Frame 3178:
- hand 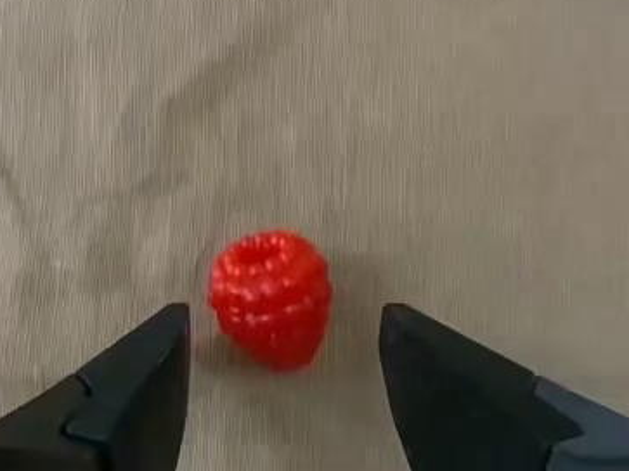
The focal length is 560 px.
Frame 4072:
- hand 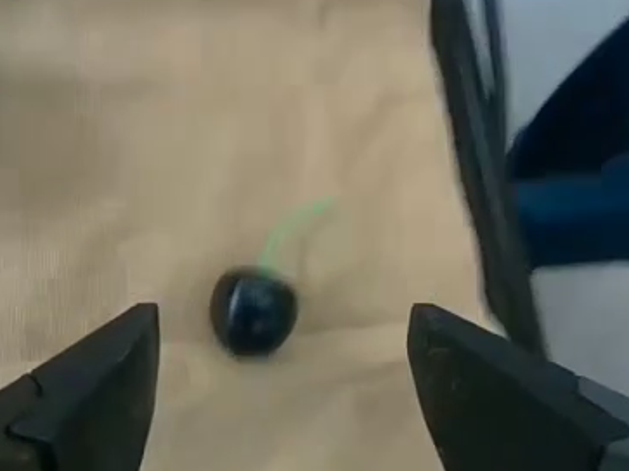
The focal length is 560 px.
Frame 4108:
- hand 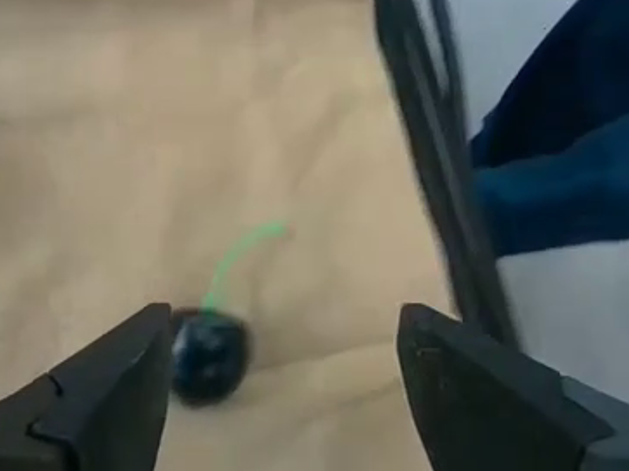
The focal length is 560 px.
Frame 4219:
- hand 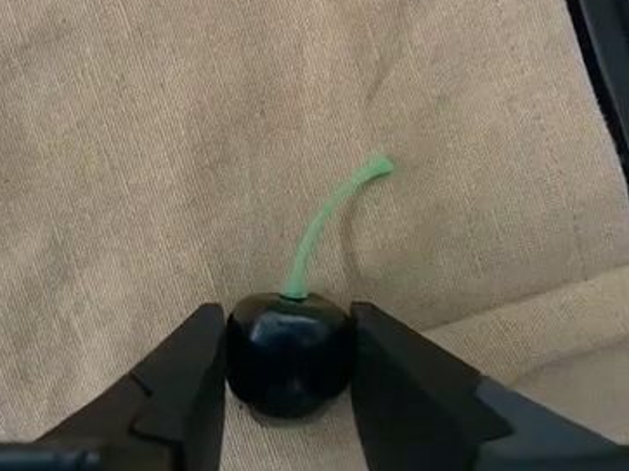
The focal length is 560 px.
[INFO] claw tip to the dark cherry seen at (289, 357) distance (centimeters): 1.3
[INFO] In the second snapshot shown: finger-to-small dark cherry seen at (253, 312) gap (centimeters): 4.0
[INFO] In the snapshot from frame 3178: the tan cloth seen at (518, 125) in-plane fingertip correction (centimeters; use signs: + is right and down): [5.0, -3.6]
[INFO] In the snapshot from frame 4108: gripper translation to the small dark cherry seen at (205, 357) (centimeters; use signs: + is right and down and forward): [-2.0, 1.8, 2.0]
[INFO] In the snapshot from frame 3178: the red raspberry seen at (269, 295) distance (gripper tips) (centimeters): 1.3
